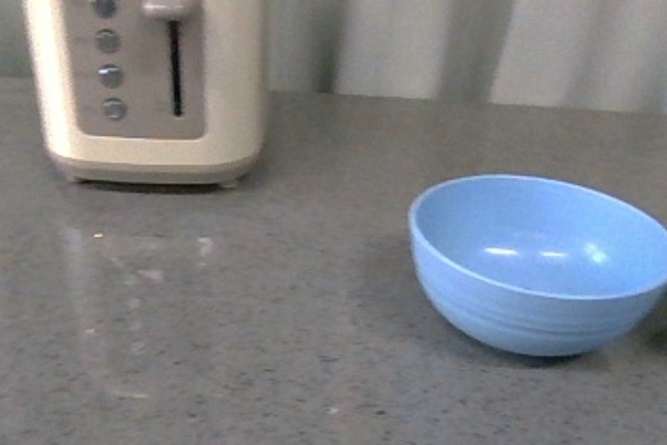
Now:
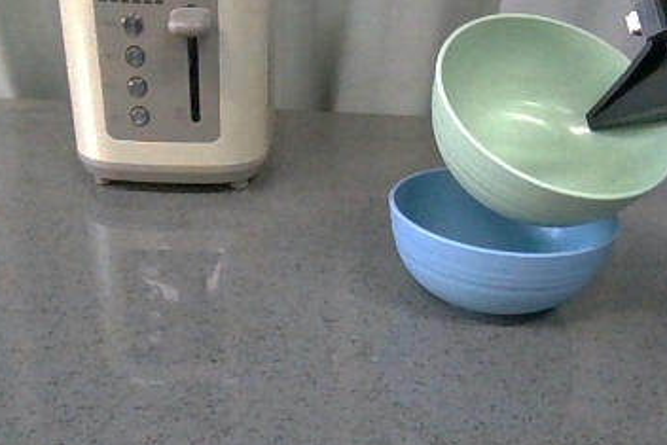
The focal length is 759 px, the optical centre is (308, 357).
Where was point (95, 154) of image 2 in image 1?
[65, 150]
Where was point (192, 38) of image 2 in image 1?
[172, 22]
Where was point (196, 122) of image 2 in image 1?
[178, 116]
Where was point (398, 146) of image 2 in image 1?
[406, 136]
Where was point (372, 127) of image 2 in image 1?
[376, 113]
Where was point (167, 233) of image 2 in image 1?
[145, 245]
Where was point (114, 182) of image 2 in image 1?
[87, 182]
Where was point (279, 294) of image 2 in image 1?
[270, 325]
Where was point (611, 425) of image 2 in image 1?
out of view
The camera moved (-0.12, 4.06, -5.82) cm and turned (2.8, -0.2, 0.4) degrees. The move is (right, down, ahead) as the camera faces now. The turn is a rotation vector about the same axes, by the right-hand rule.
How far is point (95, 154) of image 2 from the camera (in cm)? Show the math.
Match in image 1: (65, 150)
Lens distortion: small
Corrected for the turn = (65, 150) rotated by (-2.8, 0.2, -0.4) degrees = (70, 191)
Shift in y = 191 - 154 = 37 px
Pixels from centre = 191 - 357 = -166 px
Depth = (focal length · move down - pixels from centre · move ahead) / shift = (759 · 4.06 - (-166) · (-5.82)) / 37 = (3081.54 - 966.12) / 37 = 2115.42 / 37 = 57.2 cm
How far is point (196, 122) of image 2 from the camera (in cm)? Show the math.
Match in image 1: (178, 116)
Lens distortion: small
Corrected for the turn = (178, 116) rotated by (-2.8, 0.2, -0.4) degrees = (181, 157)
Shift in y = 157 - 122 = 35 px
Pixels from centre = 157 - 357 = -200 px
Depth = (focal length · move down - pixels from centre · move ahead) / shift = (759 · 4.06 - (-200) · (-5.82)) / 35 = (3081.54 - 1164) / 35 = 1917.54 / 35 = 54.8 cm
